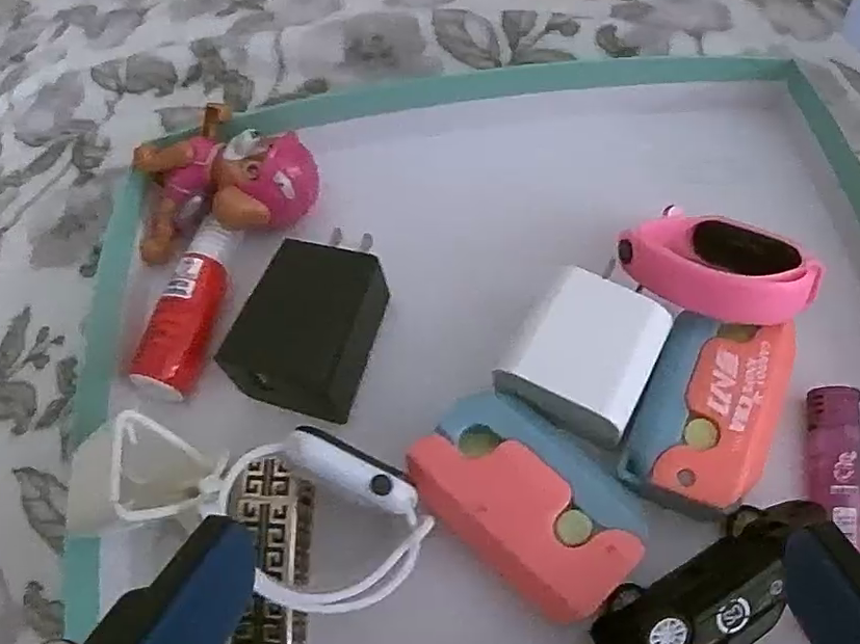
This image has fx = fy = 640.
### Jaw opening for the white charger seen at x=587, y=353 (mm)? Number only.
40

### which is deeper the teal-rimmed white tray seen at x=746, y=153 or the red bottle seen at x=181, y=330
teal-rimmed white tray

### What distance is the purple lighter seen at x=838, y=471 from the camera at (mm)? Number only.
179

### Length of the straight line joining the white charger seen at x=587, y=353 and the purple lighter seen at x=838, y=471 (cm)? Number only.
8.9

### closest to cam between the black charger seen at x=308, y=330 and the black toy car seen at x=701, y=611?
black toy car

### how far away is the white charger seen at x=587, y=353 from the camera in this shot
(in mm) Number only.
183

